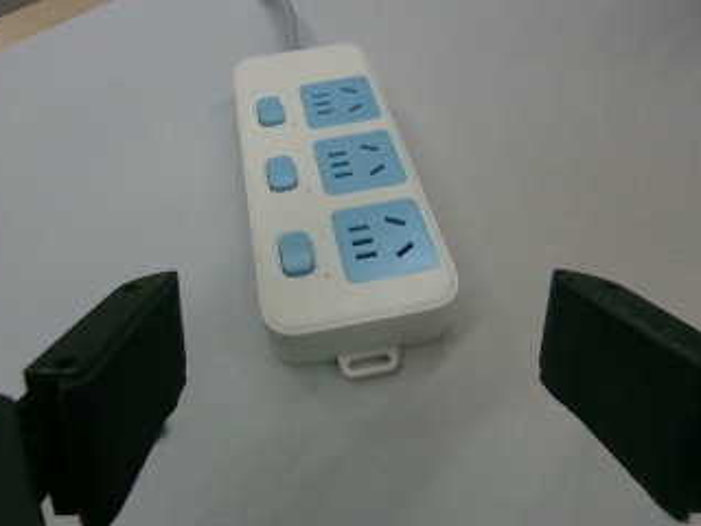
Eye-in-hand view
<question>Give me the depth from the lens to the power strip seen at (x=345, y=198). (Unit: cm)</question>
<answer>19.2 cm</answer>
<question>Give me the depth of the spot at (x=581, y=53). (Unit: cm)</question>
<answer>30.1 cm</answer>
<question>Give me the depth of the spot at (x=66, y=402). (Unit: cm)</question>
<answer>6.2 cm</answer>
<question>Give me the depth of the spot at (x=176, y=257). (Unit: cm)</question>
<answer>21.1 cm</answer>
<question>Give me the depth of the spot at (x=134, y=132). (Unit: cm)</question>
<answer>26.2 cm</answer>
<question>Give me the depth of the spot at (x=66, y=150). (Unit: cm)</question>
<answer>25.4 cm</answer>
